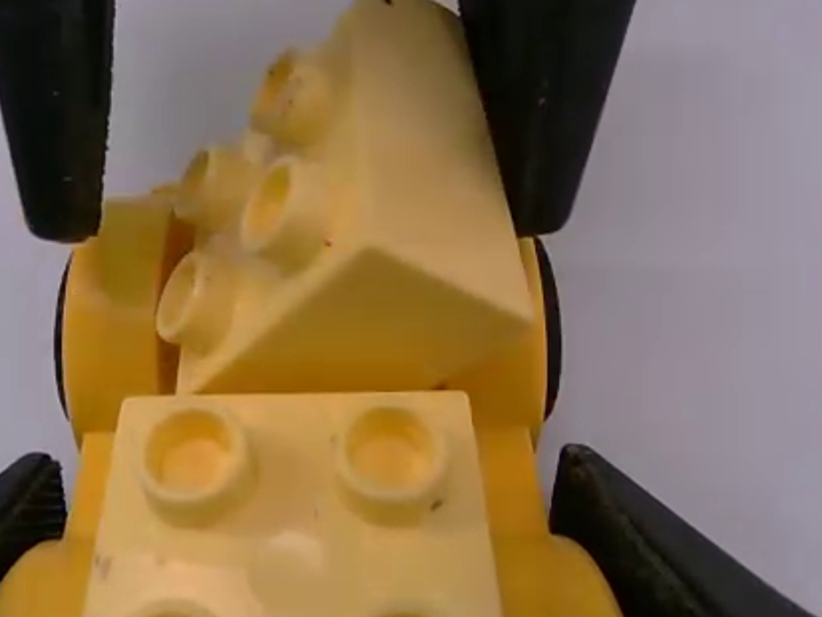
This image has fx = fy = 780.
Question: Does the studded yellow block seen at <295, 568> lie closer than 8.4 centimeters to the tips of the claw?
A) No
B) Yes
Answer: B) Yes

